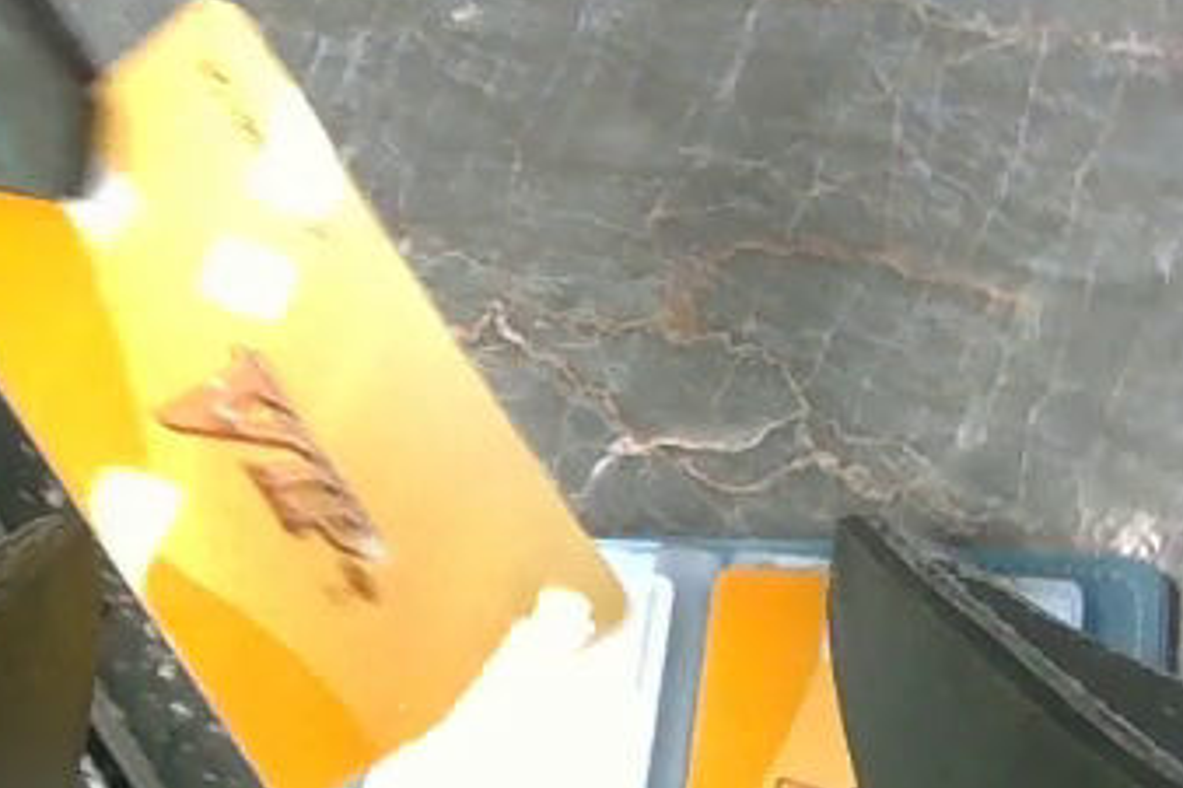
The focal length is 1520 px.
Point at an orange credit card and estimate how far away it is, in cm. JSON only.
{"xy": [239, 383], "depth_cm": 17.6}
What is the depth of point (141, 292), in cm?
17.8
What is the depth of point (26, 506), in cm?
41.8
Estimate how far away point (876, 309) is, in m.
0.274
